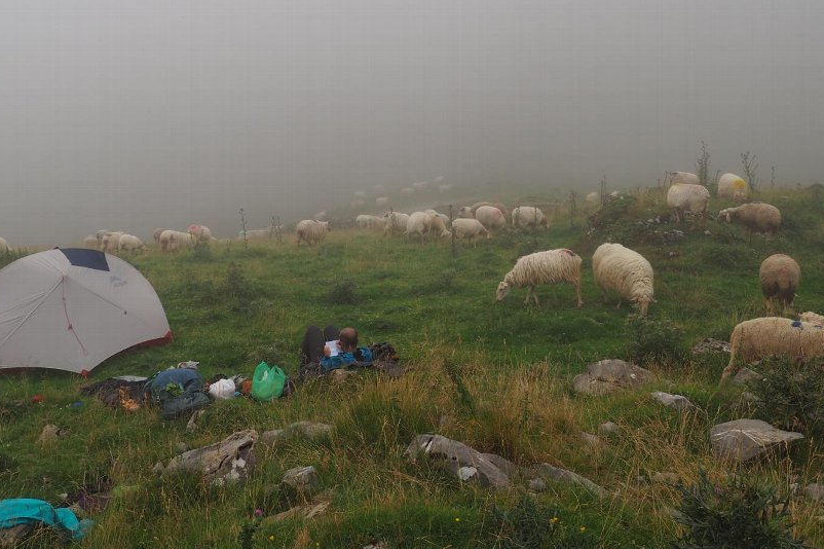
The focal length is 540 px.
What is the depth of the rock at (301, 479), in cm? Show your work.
Edge pixels: (281, 480), (317, 476)
Actual span ≈ 31.9 cm
Span in pixels = √((317 - 281)² + (480 - 476)²) = 36 px
Distance from the camera = focal length · actual span / span in pixels = 540 · 31.9 / 36 = 478.5 cm
